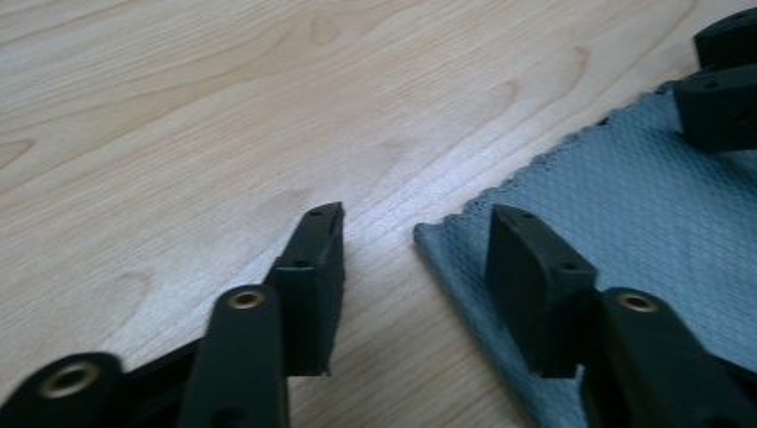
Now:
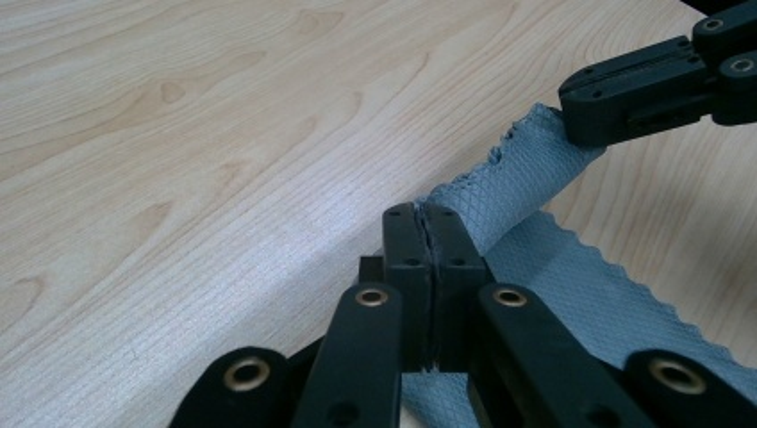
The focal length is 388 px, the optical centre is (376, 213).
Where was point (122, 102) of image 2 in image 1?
[263, 40]
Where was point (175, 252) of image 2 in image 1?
hidden
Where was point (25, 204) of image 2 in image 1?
[143, 169]
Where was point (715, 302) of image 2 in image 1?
out of view
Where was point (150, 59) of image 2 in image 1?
out of view
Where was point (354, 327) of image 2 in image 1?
on the gripper
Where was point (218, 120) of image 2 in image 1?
[381, 75]
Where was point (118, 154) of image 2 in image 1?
[252, 112]
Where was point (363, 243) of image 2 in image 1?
hidden
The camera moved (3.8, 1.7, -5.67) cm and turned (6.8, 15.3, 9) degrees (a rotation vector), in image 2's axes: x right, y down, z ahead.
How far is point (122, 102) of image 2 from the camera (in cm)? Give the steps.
Same point in image 1: (263, 40)
Lens distortion: small
Without the rotation = (263, 40) rotated by (-6.8, -15.3, -9) degrees = (121, 104)
Shift in y = 104 - 102 = 2 px, too small to triangulate
Estimated depth ~ 18.9 cm
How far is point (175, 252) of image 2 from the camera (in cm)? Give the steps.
Same point in image 1: hidden, so can't triangulate
Estimated depth ~ 15.5 cm
